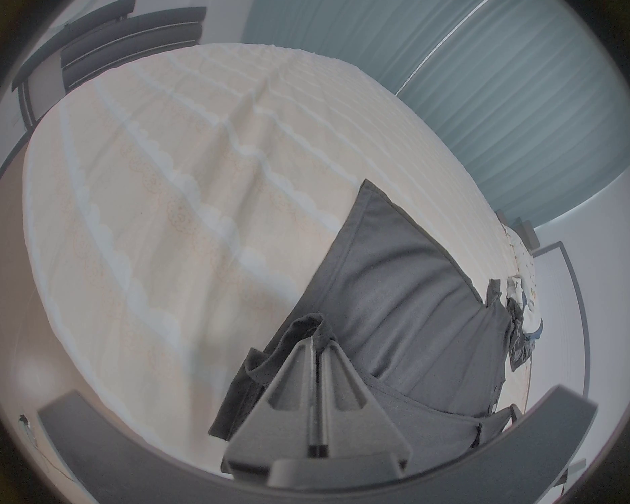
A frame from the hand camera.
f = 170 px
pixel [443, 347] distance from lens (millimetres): 172
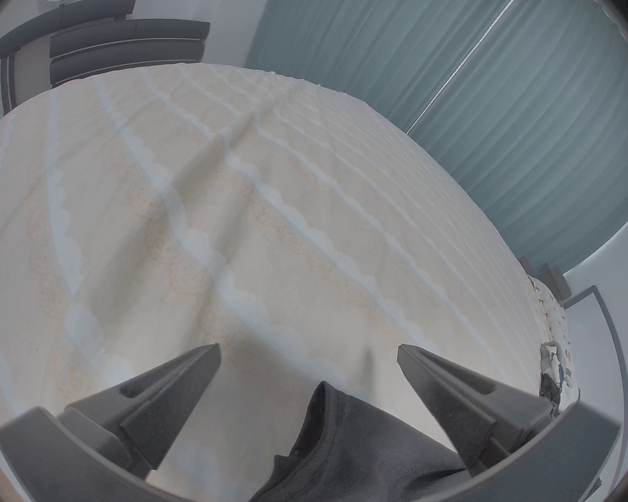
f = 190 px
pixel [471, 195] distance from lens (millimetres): 1126
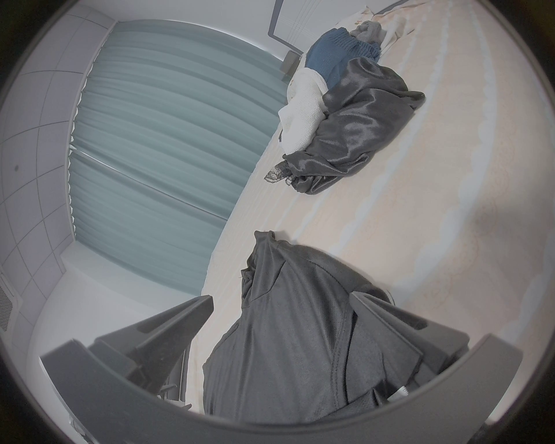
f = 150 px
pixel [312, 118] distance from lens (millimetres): 205
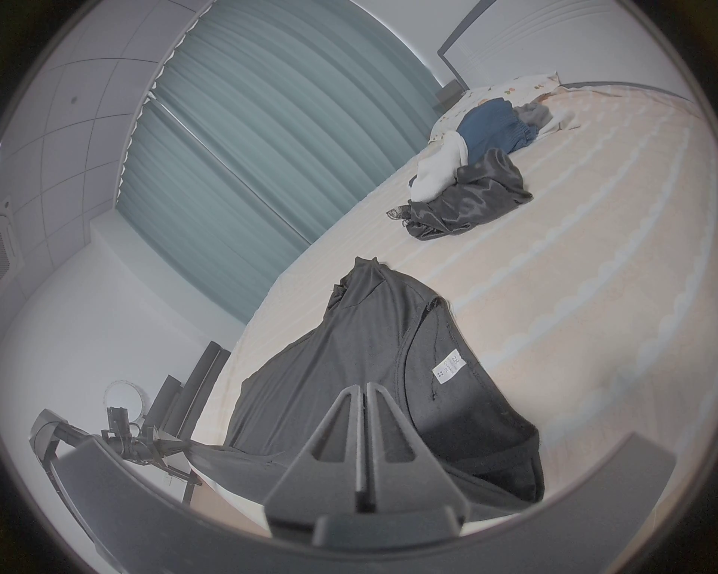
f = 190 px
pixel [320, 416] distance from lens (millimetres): 235
